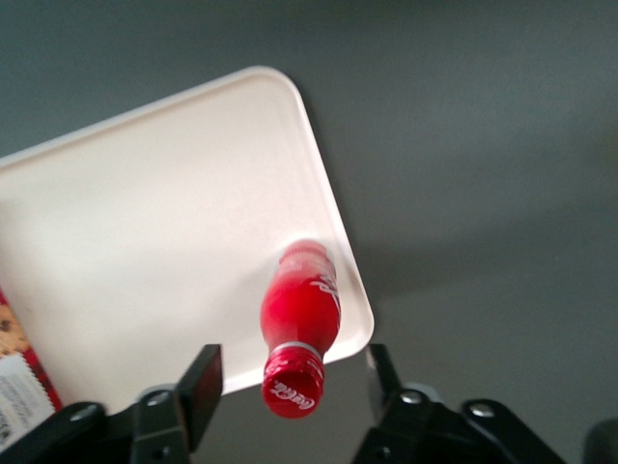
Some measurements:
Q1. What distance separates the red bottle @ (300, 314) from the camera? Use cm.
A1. Maybe 19.6cm.

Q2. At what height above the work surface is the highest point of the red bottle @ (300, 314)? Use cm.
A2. It reaches 18.3cm.

